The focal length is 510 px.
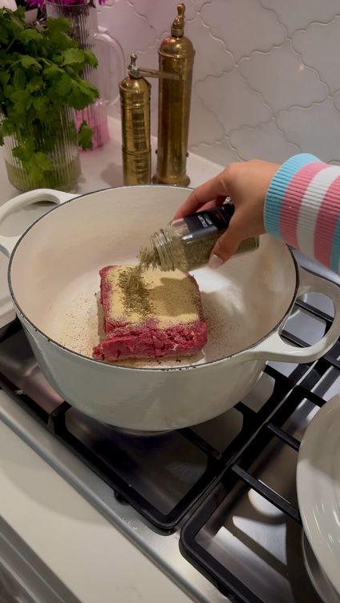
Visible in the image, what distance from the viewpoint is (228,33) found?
775mm

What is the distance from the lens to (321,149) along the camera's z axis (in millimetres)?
782

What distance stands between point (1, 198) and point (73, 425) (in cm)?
46

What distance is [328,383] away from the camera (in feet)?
2.02

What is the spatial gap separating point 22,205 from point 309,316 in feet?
1.33

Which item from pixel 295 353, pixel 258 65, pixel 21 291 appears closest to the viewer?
pixel 295 353

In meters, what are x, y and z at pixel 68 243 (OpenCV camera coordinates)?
(-0.14, -0.08, 0.68)

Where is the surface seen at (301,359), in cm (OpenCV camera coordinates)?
(12, 5, 45)

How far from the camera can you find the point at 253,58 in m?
0.77

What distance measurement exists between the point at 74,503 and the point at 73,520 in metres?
0.02

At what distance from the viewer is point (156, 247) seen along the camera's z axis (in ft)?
1.94

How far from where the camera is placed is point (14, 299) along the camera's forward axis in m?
0.48

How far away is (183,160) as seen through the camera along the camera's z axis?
0.84m

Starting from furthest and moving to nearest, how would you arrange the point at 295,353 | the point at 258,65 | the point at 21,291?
1. the point at 258,65
2. the point at 21,291
3. the point at 295,353

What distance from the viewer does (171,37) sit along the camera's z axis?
734 millimetres

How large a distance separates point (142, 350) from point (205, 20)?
1.76 ft

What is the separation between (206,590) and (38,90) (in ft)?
2.06

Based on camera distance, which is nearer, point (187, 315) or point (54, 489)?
point (54, 489)

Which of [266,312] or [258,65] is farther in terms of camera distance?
[258,65]

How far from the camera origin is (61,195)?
0.64 metres

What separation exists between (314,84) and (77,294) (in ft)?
1.48

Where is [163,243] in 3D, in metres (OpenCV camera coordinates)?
(-0.01, -0.07, 0.58)

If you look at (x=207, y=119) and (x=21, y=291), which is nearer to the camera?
(x=21, y=291)
